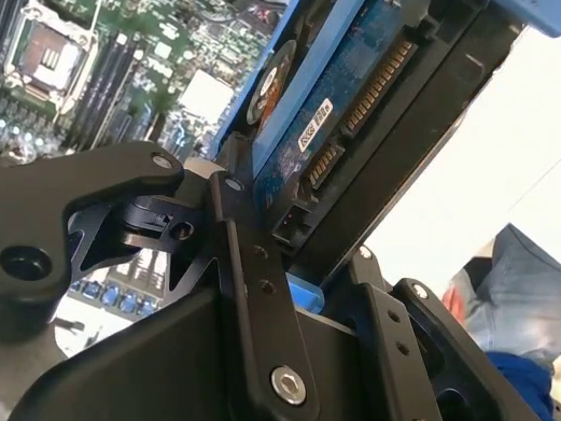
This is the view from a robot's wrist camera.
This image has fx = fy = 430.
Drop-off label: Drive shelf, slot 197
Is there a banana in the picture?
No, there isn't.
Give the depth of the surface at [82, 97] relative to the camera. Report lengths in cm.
45.0 cm
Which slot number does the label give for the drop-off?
The label gives slot 197.
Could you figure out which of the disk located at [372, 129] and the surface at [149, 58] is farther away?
the surface at [149, 58]
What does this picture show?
It shows a black gripper close to a computer drive in a blue and black holder, with a green circuit board behind it.
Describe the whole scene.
A black mechanical gripper fills the lower part of the view, reaching towards a drive in a blue and black holder. A green circuit board covered in components is at the upper left. On the right is a white surface, with some grey-blue and bright blue fabric near the edge.
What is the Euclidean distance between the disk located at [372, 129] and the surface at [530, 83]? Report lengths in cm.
50.5 cm
